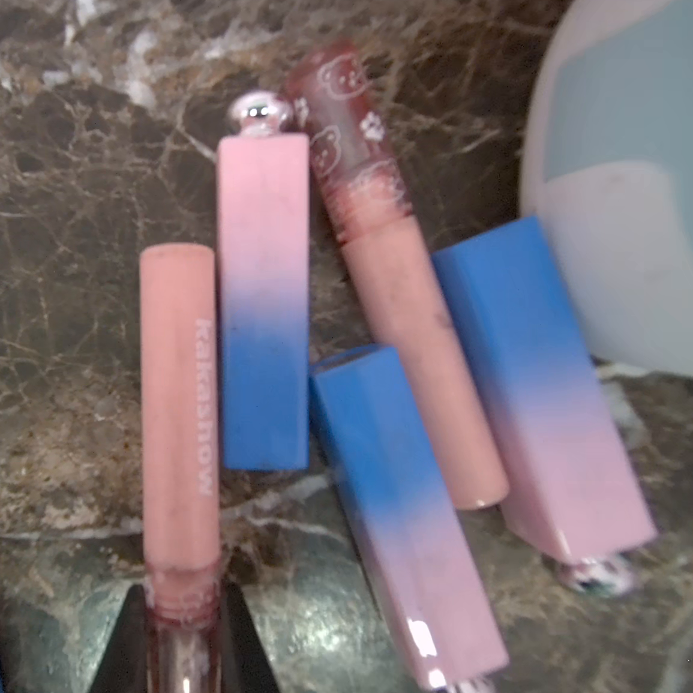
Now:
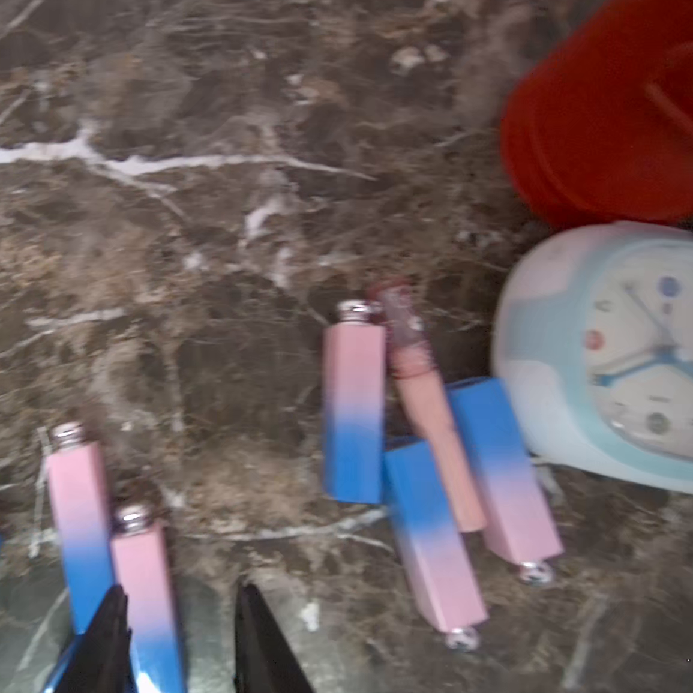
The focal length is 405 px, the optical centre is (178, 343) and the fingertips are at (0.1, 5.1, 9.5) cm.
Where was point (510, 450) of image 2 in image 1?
[558, 355]
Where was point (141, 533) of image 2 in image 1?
out of view
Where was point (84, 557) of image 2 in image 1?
out of view
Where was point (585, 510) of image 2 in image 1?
[684, 454]
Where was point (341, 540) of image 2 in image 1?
[258, 529]
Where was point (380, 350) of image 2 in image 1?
[303, 182]
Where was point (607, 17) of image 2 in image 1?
out of view
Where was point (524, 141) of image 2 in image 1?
out of view
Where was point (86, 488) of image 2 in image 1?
out of view
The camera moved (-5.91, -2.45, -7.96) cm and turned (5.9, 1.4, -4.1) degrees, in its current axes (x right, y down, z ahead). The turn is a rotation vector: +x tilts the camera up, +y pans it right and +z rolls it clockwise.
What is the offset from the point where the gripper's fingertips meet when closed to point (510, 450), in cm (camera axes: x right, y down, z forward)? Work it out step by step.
Same point in image 1: (558, 355)
Lens distortion: small
Corrected for the turn = (558, 355) rotated by (-5.9, -1.4, 4.1) degrees = (541, 423)
Parallax in x = 541 - 510 = 31 px
Pixels from centre = 541 - 178 = 363 px
Depth = (focal length * move right - pixels from centre * move ahead) / parallax = (405 * (-5.91) - 363 * (-7.96)) / 31 = (-2393.55 - (-2889.48)) / 31 = 495.93 / 31 = 16.0 cm
Right of the camera: about 13.2 cm
Down from the camera: about 4.0 cm
From the fingertips = (right, down, depth) - fingertips = (13.2, 4.0, 16.0) - (0.1, 5.1, 9.5) = (13.1, -1.1, 6.5) cm
Between the fingers? no
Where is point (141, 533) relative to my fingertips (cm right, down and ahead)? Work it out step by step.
Same point in image 1: out of view, so can't triangulate
Estimated depth: about 17.0 cm
Right of the camera: about -1.6 cm
Down from the camera: about 7.4 cm
From the fingertips = (right, down, depth) - fingertips = (-1.6, 7.4, 17.0) - (0.1, 5.1, 9.5) = (-1.7, 2.3, 7.5) cm
Between the fingers? no
